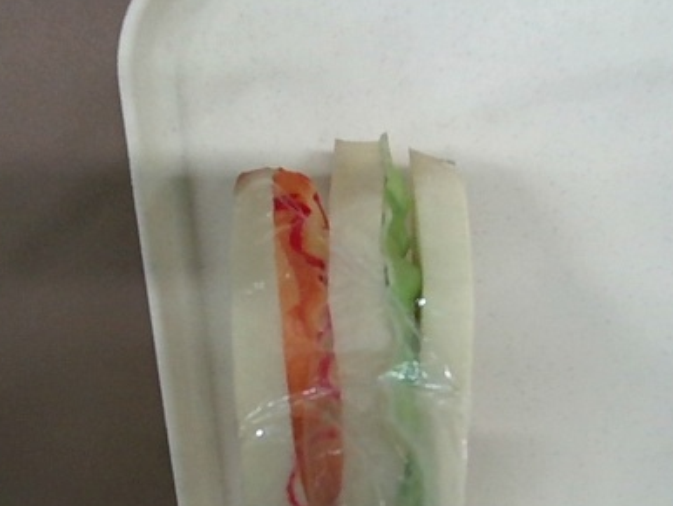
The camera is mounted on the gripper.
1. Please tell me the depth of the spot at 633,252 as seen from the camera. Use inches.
7.3 in.
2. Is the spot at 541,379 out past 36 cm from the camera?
No.
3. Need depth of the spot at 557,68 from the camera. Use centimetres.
17.7 cm.
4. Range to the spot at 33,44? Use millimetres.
194 mm.
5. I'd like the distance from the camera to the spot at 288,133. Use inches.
7.4 in.
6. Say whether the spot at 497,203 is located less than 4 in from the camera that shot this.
No.
